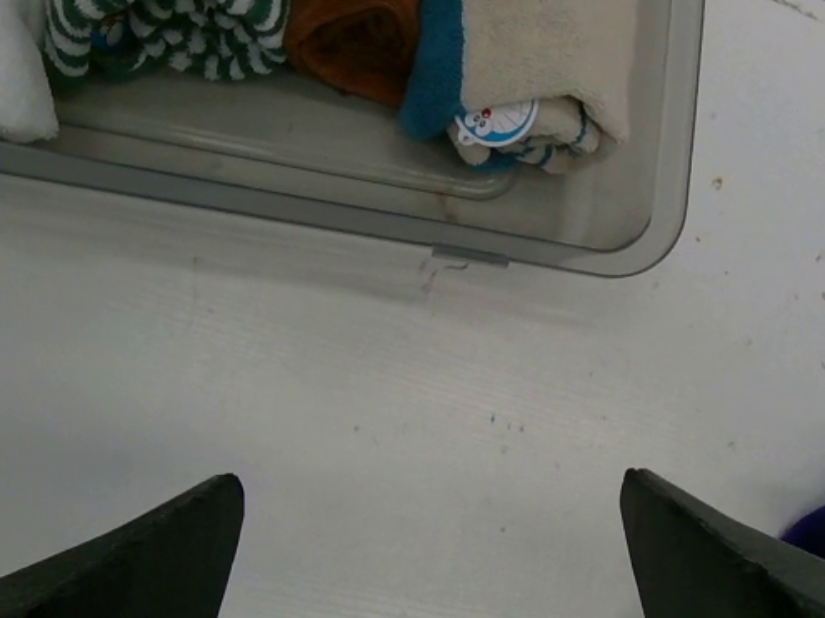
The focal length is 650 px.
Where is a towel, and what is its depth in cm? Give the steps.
Location: (527, 52)
Opposite edges: (416, 58), (629, 73)
Size in pixels = √((629 − 416)² + (73 − 58)²) = 214 px
Actual size ≈ 10.7 cm
Depth = focal length × actual size / size in pixels = 650 × 10.7 / 214 = 32.5 cm
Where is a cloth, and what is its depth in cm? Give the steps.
Location: (119, 22)
Opposite edges: (45, 27), (284, 27)
Size in pixels = 284 − 45 = 239 px
Actual size ≈ 10.3 cm
Depth = focal length × actual size / size in pixels = 650 × 10.3 / 239 = 28.0 cm
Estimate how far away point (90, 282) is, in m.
0.330
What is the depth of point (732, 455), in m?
0.412
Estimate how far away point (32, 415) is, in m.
0.321
